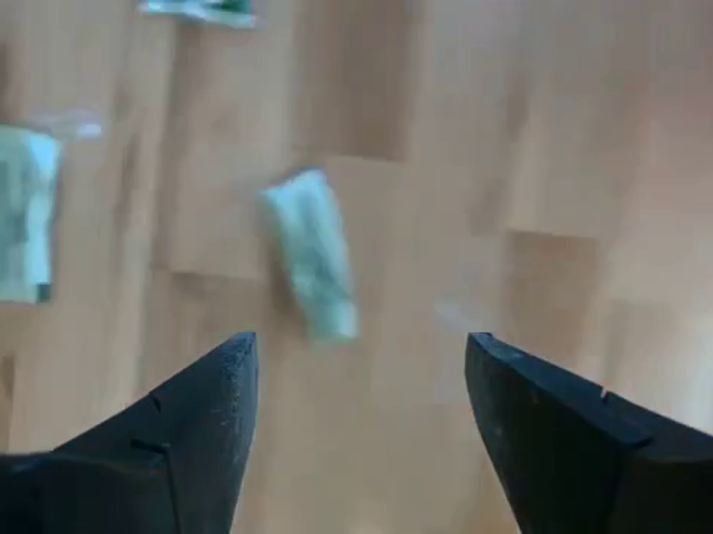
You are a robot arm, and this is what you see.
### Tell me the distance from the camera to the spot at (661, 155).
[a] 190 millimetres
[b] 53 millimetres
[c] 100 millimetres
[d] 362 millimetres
[a]

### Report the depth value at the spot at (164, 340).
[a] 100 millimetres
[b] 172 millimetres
[b]

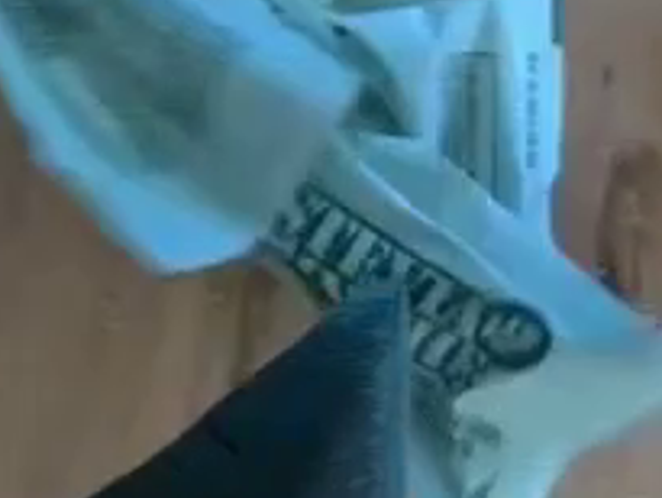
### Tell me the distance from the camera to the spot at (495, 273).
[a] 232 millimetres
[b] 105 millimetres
[b]

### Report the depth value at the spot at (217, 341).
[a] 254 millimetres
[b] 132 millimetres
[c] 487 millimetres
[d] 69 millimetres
[b]

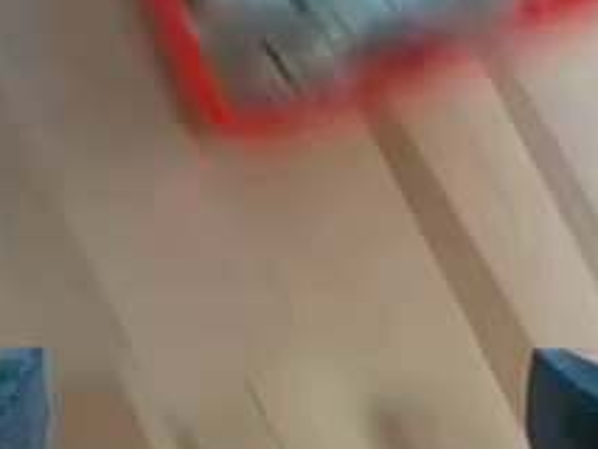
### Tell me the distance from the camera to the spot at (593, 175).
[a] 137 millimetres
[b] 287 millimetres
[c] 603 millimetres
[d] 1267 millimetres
[b]

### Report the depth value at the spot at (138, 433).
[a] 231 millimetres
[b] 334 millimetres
[a]

